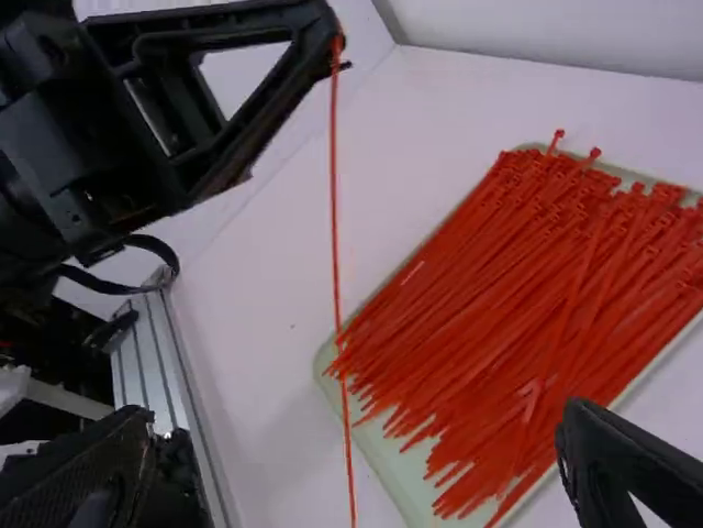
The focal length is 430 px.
<question>displacement to the heaped tray at (401, 472), fingertip origin, gripper axes
Options: left: 42 mm; up: 262 mm; forward: 199 mm | right: 42 mm; down: 262 mm; forward: 199 mm | right: 42 mm; up: 262 mm; forward: 199 mm | left: 42 mm; down: 262 mm; forward: 199 mm</question>
<answer>right: 42 mm; down: 262 mm; forward: 199 mm</answer>
